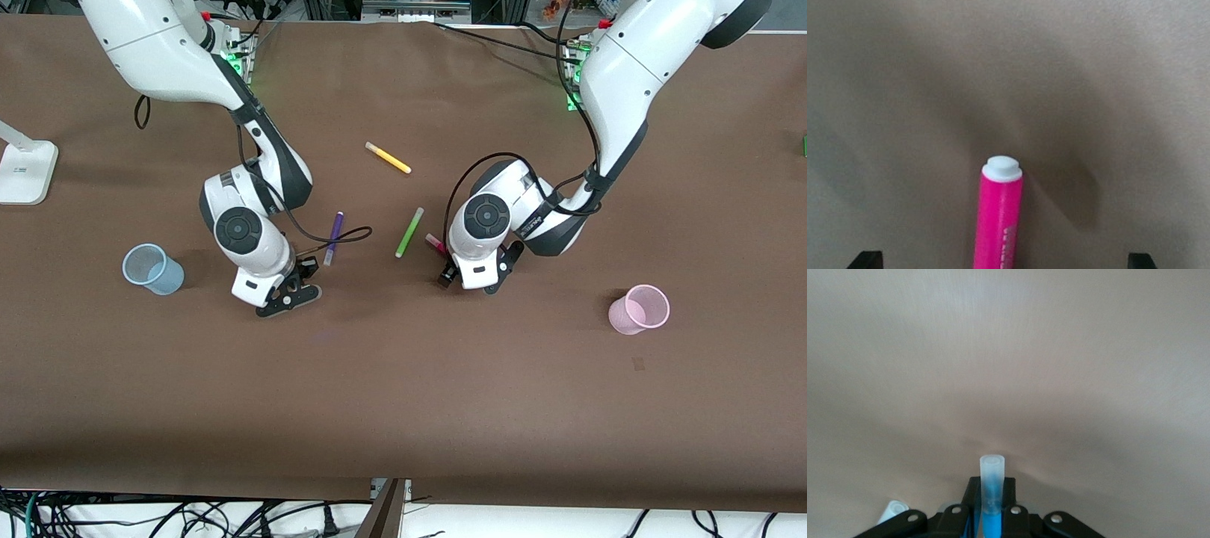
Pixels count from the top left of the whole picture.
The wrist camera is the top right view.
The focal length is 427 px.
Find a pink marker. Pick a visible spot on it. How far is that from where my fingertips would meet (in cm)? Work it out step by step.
Where the fingertips would meet: pixel (1006, 263), depth: about 16.4 cm
Pink marker: pixel (997, 264), depth: about 15.6 cm
Ahead = object depth - fingertip depth = 15.6 - 16.4 = -0.8 cm
Right of the fingertips: about -0.3 cm
Down from the fingertips: about -0.3 cm
Distance = sqrt(ahead^2 + right^2 + down^2) = sqrt((-0.8)^2 + (-0.3)^2 + (-0.3)^2) = 0.9 cm
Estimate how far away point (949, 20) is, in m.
0.155
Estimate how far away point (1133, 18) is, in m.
0.147
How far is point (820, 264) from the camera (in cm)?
18.5
